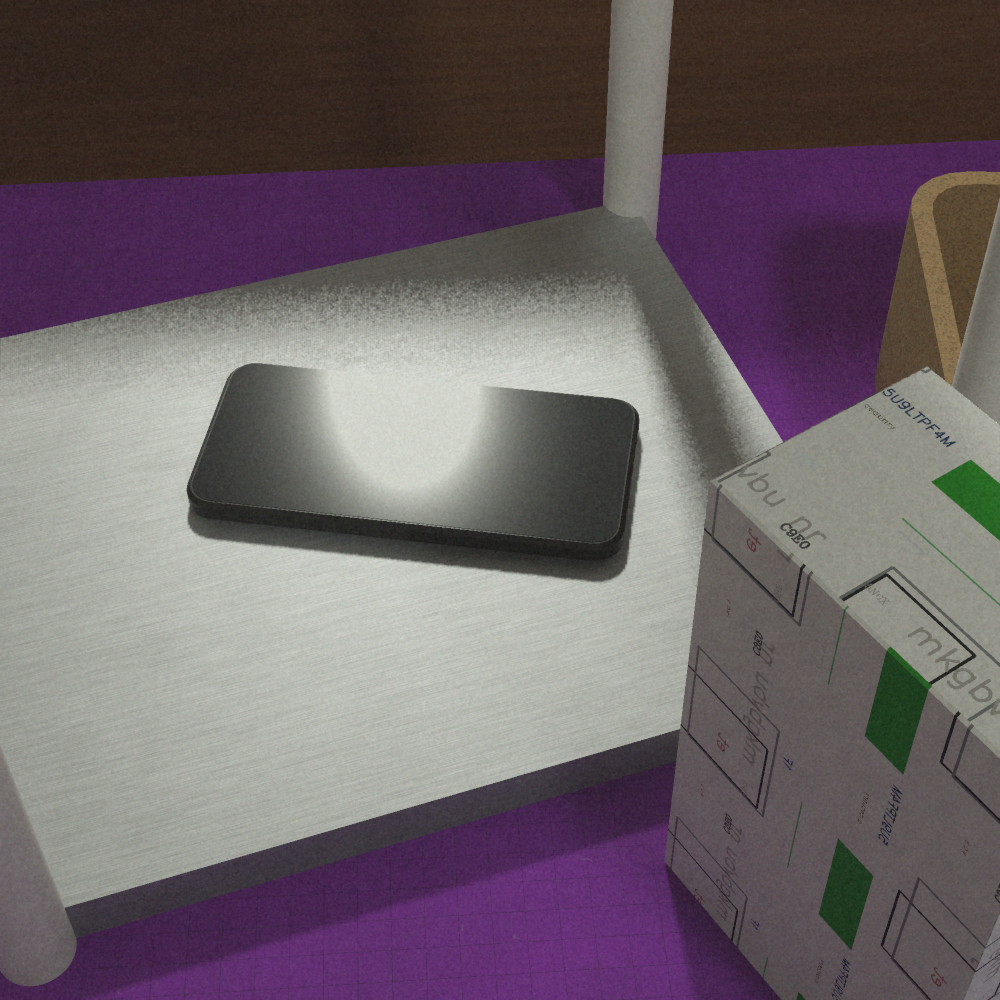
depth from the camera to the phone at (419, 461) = 556 mm
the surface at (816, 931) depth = 418 mm
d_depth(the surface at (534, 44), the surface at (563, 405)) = 307 mm
